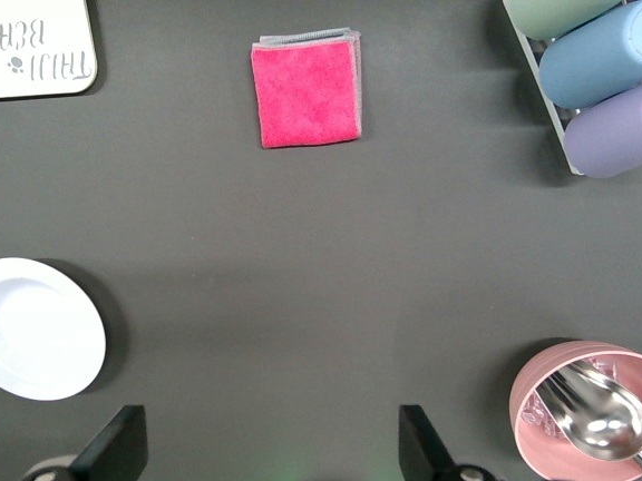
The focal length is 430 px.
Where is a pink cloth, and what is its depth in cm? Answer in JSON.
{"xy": [308, 77], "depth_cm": 49.7}
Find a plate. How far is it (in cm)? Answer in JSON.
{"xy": [28, 325], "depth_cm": 63.1}
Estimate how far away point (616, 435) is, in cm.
52.4
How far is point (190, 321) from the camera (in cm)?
61.6
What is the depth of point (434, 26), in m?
0.48
